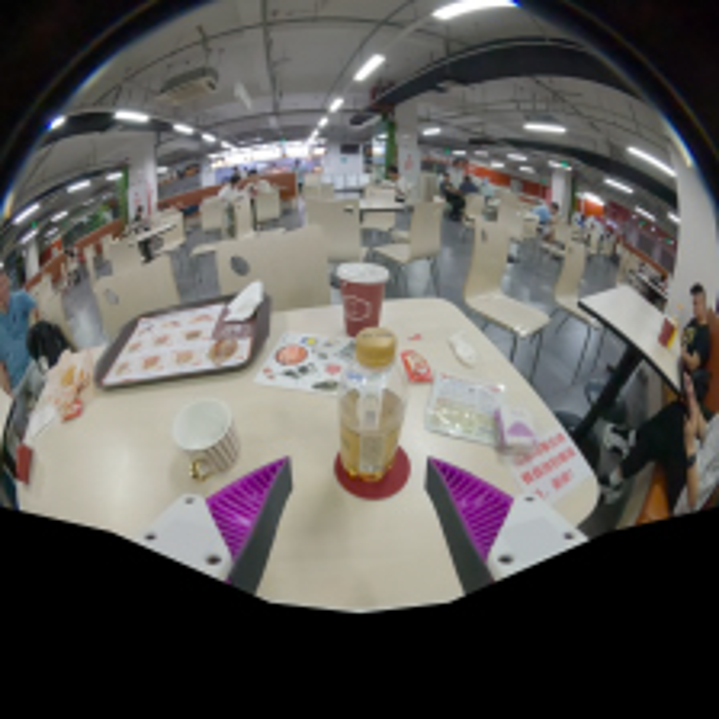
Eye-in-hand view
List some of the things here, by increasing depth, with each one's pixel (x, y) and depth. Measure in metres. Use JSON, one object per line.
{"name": "plastic bottle", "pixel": [373, 389], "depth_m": 0.217}
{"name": "red round coaster", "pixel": [396, 479], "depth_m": 0.304}
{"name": "white striped mug", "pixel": [203, 431], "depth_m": 0.319}
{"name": "clear plastic package", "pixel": [457, 406], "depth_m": 0.394}
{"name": "red paper cup", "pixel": [364, 287], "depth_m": 0.460}
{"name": "red snack packet", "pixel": [415, 367], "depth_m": 0.463}
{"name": "brown serving tray", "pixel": [258, 329], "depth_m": 0.499}
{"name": "beige chair", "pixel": [290, 268], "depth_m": 0.818}
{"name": "beige chair", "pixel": [576, 258], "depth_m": 1.437}
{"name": "beige chair", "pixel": [483, 293], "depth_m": 1.449}
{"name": "beige chair", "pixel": [338, 219], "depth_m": 1.613}
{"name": "beige chair", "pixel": [425, 219], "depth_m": 1.726}
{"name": "beige chair", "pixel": [210, 210], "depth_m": 2.960}
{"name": "beige chair", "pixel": [268, 207], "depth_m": 3.287}

